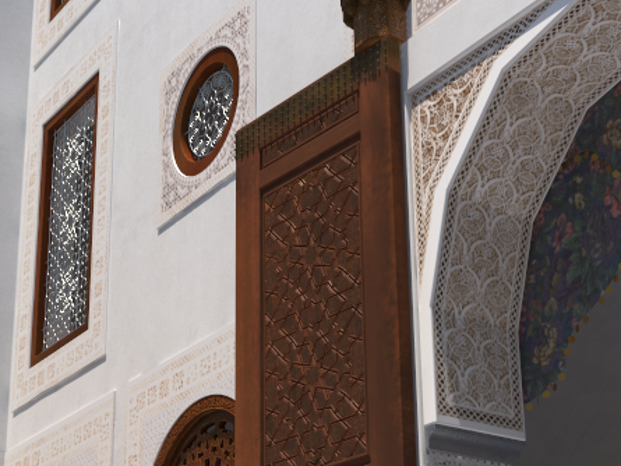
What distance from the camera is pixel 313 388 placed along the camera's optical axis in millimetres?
2757

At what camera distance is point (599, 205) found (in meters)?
2.68

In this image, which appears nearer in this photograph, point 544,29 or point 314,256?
point 544,29

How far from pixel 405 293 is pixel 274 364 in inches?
16.8

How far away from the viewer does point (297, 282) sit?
9.55 feet

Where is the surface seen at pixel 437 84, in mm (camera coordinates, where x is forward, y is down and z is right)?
(2788, -329, 286)

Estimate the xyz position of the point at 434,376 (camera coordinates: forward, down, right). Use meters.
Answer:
(2.55, 0.30, 0.26)

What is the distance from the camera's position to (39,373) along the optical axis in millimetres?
4319

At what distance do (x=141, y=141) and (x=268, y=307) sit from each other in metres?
1.26

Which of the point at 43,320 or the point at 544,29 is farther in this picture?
the point at 43,320

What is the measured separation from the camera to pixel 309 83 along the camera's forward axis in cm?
328

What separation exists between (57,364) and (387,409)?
6.38ft

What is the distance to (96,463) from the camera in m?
3.78

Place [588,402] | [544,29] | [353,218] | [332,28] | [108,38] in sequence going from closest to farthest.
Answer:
[544,29] → [353,218] → [332,28] → [108,38] → [588,402]

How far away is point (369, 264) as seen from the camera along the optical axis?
2.72 metres

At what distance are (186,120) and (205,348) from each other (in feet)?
2.67

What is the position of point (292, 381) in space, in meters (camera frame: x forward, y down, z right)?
(2.83, 0.34, -0.04)

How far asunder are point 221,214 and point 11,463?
1.44m

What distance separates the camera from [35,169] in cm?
479

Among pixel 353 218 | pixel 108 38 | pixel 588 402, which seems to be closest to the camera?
pixel 353 218

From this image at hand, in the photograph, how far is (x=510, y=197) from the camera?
2746 millimetres

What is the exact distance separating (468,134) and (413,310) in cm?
39

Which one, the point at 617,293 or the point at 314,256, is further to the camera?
the point at 617,293
